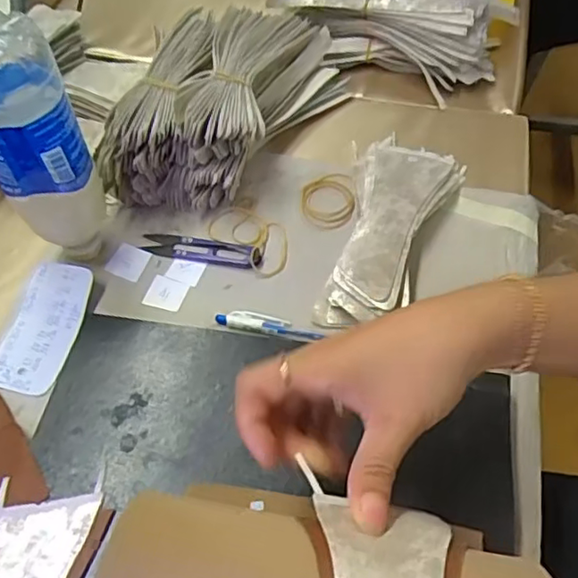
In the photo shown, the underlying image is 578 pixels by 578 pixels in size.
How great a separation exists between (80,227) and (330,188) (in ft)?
0.71

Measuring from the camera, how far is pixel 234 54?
1.730ft

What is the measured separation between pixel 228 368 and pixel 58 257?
0.587ft

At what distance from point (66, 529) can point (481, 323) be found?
266 mm

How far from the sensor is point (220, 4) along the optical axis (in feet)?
2.54

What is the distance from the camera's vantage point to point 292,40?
1.853 feet

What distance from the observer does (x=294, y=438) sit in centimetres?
31.5

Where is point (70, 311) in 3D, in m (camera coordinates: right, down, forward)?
(-0.168, 0.017, 0.470)

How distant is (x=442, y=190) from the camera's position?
0.52 metres

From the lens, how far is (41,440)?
15.76 inches

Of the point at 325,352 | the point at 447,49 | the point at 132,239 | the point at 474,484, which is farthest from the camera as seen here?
the point at 447,49

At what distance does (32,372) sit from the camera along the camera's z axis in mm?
450

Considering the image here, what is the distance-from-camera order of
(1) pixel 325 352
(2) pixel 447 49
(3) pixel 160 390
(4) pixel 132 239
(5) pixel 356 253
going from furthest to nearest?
(2) pixel 447 49 → (4) pixel 132 239 → (5) pixel 356 253 → (3) pixel 160 390 → (1) pixel 325 352

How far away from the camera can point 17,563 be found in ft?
1.17

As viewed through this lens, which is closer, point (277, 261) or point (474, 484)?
point (474, 484)

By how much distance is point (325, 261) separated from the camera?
20.08 inches

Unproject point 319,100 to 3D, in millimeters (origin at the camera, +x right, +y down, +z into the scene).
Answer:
(30, -184, 600)

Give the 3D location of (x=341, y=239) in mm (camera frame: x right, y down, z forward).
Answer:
(44, -41, 521)

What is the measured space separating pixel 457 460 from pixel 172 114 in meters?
0.32

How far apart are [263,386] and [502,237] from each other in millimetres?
307

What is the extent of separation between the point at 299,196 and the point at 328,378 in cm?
27.8

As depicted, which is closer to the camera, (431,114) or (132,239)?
(132,239)

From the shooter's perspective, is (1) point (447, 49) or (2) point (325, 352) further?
(1) point (447, 49)
